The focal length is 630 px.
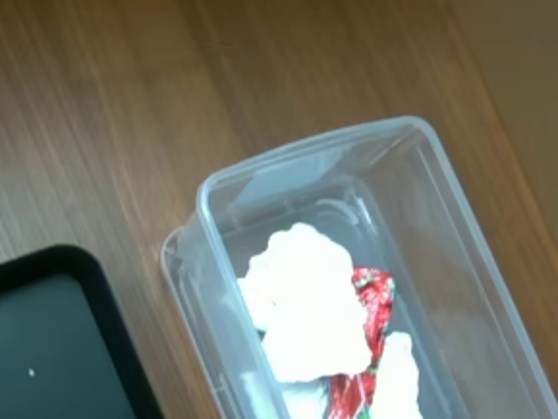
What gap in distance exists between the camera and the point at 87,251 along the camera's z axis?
43.2 centimetres

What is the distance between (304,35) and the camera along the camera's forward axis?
570 mm

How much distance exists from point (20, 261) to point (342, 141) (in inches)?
8.86

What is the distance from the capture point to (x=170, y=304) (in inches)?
17.45

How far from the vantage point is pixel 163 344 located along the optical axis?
16.99 inches

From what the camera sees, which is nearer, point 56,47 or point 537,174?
point 56,47

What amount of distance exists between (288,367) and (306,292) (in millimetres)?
58

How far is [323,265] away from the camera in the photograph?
477mm

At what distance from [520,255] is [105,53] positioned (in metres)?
0.40

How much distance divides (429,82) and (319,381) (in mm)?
315

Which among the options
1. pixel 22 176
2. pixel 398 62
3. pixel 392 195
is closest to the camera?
pixel 22 176

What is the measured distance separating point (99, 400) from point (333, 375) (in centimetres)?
16.3

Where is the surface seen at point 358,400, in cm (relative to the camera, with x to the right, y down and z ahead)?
(5.5, 13.4, 43.2)

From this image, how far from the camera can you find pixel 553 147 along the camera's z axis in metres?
0.59

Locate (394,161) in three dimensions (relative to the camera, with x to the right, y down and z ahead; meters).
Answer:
(0.086, -0.035, 0.483)

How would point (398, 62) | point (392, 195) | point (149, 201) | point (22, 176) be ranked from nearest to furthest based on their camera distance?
point (22, 176)
point (149, 201)
point (392, 195)
point (398, 62)

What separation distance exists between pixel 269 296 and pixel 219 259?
106mm

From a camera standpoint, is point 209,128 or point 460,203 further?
point 209,128

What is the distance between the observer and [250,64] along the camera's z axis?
0.54m

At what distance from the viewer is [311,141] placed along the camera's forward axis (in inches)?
16.25

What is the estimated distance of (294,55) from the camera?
55.8cm

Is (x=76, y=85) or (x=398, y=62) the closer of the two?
(x=76, y=85)

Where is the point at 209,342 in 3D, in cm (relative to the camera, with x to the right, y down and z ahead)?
(-5.0, 9.6, 44.2)
